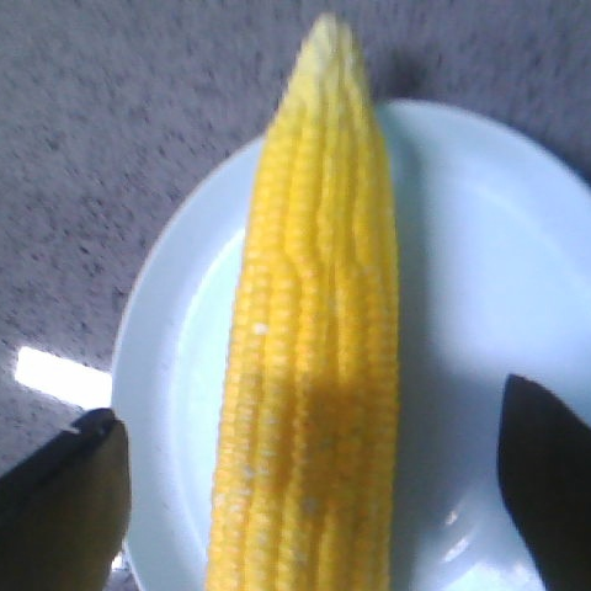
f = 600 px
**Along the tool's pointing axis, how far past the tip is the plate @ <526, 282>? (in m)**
0.059m along the approach axis.

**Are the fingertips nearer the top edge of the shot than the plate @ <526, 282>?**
No.

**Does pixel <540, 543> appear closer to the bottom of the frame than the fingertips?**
Yes.

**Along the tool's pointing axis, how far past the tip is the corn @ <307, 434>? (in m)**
0.022m along the approach axis.

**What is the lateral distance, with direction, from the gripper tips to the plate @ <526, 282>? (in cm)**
About 5.7cm to the right.

